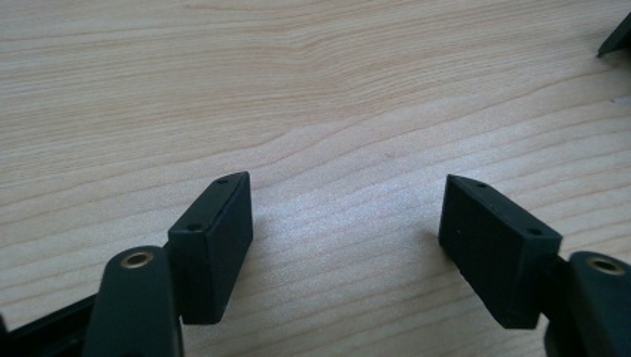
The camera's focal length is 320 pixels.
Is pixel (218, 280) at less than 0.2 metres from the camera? yes
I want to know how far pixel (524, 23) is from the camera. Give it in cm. 16.6 centimetres
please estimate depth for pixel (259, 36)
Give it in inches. 6.3 inches
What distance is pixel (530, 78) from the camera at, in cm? 14.7 centimetres
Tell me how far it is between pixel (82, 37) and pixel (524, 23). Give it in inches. 8.8 inches
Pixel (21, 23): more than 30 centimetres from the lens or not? no
